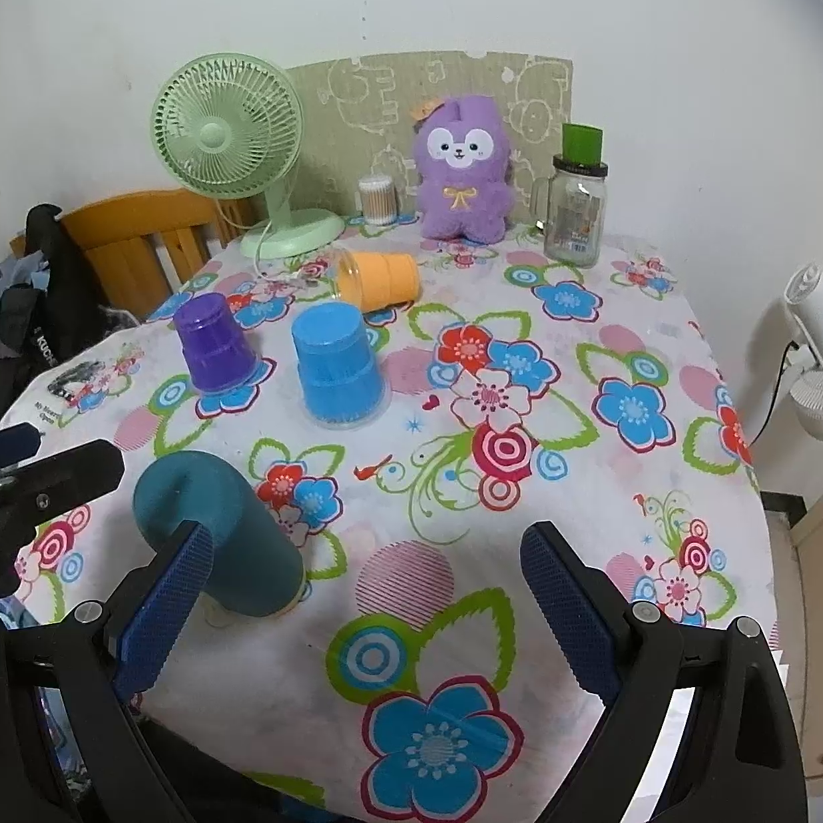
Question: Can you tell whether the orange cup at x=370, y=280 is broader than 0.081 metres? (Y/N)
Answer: N

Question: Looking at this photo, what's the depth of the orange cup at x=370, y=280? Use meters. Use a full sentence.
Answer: The camera sees the orange cup at x=370, y=280 at a depth of 0.384 metres.

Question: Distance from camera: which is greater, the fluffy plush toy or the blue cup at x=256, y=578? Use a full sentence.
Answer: Depth comparison of the fluffy plush toy and the blue cup at x=256, y=578: the farther is the fluffy plush toy.

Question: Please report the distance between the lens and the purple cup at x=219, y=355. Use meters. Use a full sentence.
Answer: Measured from the camera, the purple cup at x=219, y=355 is 0.347 metres away.

